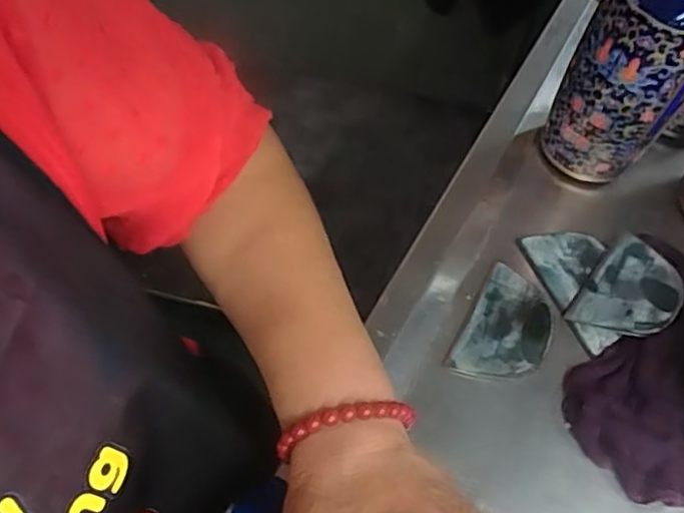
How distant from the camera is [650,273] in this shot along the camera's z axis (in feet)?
1.453

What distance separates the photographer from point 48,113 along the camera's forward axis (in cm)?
24.9

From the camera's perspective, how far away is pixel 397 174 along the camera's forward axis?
126.4 cm

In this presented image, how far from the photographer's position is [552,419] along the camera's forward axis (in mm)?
408

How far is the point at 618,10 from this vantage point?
1.326ft

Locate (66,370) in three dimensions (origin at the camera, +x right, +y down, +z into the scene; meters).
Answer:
(-0.107, 0.044, 0.250)

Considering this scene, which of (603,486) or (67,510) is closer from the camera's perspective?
(67,510)

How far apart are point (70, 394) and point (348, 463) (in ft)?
0.372

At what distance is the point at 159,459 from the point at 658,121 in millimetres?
386

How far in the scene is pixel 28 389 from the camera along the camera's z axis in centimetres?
23.8

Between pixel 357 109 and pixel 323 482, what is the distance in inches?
46.72

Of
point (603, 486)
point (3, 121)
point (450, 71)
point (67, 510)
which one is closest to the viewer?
point (3, 121)

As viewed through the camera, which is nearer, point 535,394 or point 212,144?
point 212,144

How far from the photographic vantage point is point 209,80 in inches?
13.01

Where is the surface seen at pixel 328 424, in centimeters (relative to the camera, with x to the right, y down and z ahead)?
(-0.6, 7.2, 27.6)

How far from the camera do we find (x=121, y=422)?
0.276m

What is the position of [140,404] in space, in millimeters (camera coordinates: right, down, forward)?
(-89, 65, 284)

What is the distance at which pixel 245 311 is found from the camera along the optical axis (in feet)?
1.093

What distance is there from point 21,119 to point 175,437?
0.541ft

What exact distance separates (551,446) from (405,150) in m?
0.962

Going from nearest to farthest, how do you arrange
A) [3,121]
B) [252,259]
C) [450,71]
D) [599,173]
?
[3,121] → [252,259] → [599,173] → [450,71]

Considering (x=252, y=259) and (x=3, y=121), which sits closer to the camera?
(x=3, y=121)
